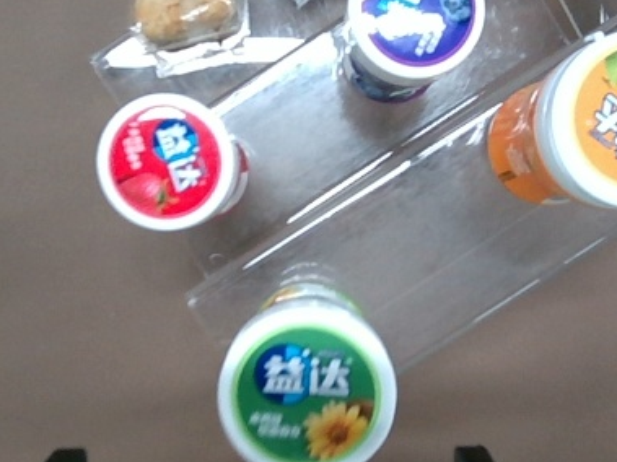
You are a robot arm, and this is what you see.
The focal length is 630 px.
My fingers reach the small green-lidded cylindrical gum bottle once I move 0.007 m to the right, 0.003 m up and 0.034 m forward.
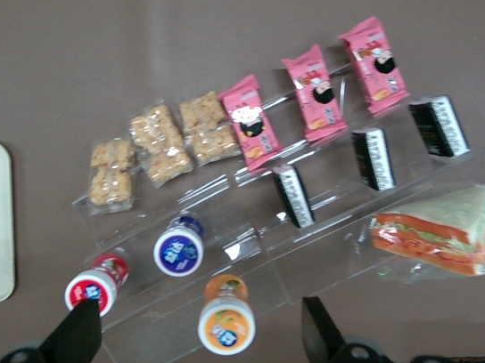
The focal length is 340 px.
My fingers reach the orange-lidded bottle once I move 0.011 m to the right, 0.106 m down and 0.167 m forward.
